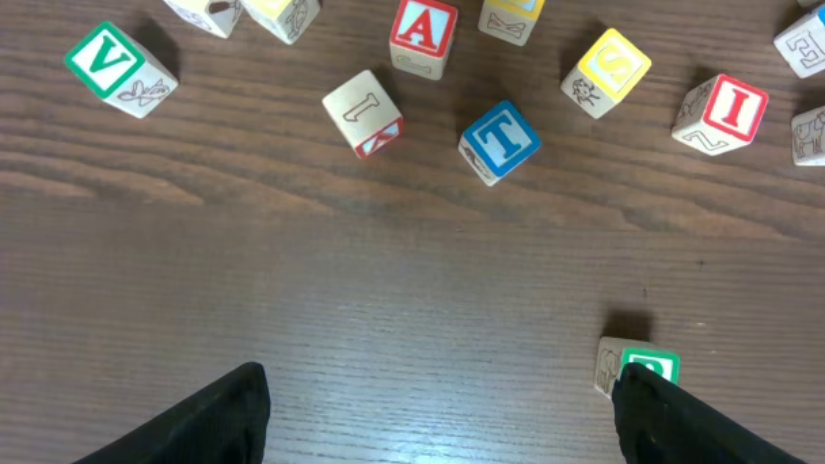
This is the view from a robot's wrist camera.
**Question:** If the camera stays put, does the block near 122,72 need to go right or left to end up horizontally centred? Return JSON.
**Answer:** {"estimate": "right"}

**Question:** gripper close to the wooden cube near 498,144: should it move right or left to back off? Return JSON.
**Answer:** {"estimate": "left"}

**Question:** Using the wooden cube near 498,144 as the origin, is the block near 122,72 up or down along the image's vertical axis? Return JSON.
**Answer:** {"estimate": "up"}

